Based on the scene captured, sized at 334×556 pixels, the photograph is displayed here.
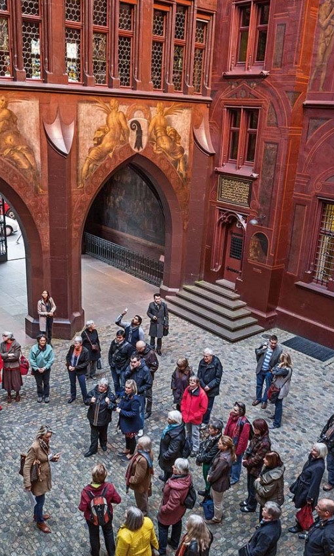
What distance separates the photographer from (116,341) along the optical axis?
1051 centimetres

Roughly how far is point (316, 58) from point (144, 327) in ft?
27.2

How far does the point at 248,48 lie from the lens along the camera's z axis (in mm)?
15149

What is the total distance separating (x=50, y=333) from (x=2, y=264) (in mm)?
7467

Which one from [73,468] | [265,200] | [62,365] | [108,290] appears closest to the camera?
[73,468]

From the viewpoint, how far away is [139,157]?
15451 mm

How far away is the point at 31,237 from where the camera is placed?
13.7 metres

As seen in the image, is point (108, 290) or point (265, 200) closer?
point (265, 200)

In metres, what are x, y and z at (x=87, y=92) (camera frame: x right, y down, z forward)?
(-1.95, -4.56, 13.51)

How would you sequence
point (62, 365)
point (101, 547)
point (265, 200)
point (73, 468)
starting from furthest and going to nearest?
point (265, 200), point (62, 365), point (73, 468), point (101, 547)

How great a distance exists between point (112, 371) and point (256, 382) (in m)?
3.21

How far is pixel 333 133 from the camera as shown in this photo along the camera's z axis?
13.8 metres

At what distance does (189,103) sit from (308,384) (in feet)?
28.7

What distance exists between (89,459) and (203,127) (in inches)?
426

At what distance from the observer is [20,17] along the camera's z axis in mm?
12203

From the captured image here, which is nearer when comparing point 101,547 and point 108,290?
point 101,547

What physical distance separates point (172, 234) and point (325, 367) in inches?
253

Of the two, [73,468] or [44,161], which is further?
[44,161]

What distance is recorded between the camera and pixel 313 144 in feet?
46.9

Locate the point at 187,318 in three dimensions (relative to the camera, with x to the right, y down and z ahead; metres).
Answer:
(0.60, 1.21, 16.13)

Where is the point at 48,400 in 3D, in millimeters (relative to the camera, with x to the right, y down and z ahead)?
(-2460, 2563, 11079)

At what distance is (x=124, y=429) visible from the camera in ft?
29.6

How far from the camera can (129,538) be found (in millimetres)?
5694
